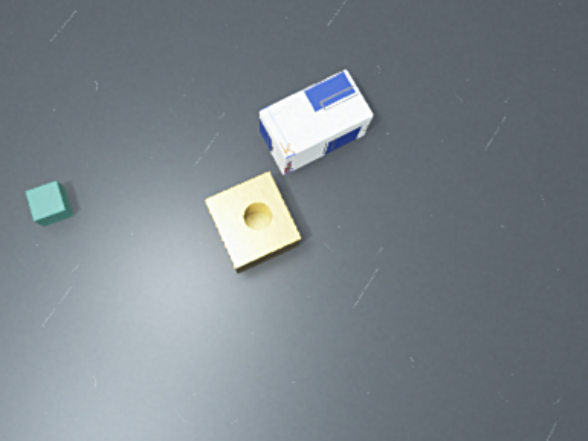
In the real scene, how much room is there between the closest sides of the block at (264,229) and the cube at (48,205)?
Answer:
~12.9 cm
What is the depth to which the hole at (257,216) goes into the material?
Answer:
~4.4 cm
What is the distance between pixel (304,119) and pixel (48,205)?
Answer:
~24.6 cm
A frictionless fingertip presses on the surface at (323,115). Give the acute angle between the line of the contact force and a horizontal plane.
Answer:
~90°
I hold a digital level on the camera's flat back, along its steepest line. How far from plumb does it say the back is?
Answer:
~79°
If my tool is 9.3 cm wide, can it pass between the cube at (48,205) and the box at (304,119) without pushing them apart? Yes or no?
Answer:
yes
